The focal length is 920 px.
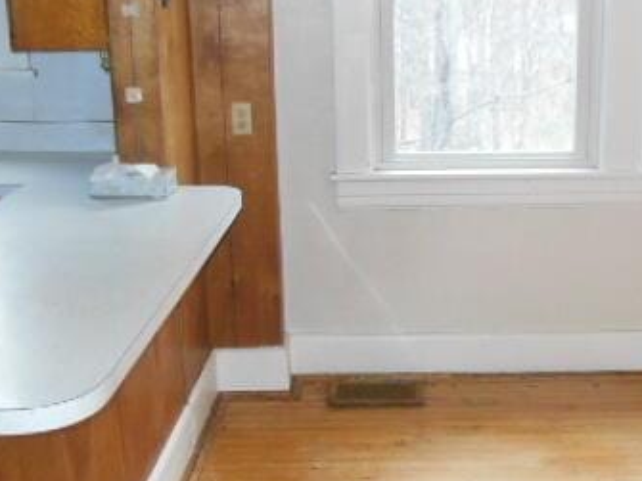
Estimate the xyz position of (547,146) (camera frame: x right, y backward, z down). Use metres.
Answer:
(0.82, -3.31, -0.34)

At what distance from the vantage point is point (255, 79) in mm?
3148

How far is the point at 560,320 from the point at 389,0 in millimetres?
1333

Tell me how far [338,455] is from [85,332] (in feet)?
5.30

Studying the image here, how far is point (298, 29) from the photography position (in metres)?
3.18

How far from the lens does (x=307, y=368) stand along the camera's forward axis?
351 centimetres

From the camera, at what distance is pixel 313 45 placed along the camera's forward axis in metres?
3.18

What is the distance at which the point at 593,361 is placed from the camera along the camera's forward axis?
343 centimetres

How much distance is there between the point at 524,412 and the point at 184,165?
1.42 meters

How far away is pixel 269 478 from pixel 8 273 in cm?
129

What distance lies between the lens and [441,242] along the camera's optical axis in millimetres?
3353

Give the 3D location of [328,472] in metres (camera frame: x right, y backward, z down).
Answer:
(0.03, -2.85, 0.71)

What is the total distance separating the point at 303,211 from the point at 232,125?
0.41 meters

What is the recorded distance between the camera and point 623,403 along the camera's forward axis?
10.5ft

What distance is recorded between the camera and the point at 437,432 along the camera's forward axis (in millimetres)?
3061

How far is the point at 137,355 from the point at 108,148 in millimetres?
2037

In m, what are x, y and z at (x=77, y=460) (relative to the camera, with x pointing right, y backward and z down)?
(-0.51, -2.00, 0.47)

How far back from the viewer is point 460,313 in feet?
11.3
